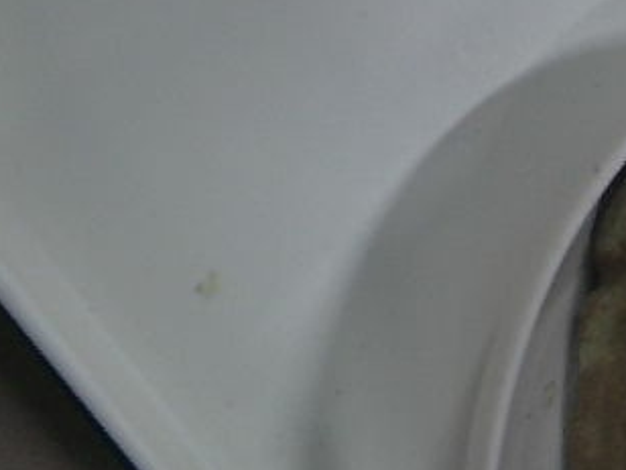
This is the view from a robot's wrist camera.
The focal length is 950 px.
Give me the range from the camera to the spot at x=336, y=49.
The spot at x=336, y=49 is at a depth of 178 mm.
Pick the nearer of the spot at x=342, y=438 and the spot at x=53, y=68.
Measured from the camera, the closer of the spot at x=342, y=438 and the spot at x=53, y=68 is the spot at x=53, y=68.
Estimate the camera's range to the spot at x=399, y=353.
The distance between the camera and the spot at x=399, y=353 comes out to 187 mm.
Along the viewing direction, how far away is the spot at x=80, y=387?
From where the picture was taken, the spot at x=80, y=387 is about 159 mm away.
Checking: how far is the spot at x=86, y=289 from my camera right now?
The distance from the camera to the spot at x=86, y=289 is 161 mm.
Report the depth value at the spot at x=470, y=361.
The depth of the spot at x=470, y=361 is 194 mm.
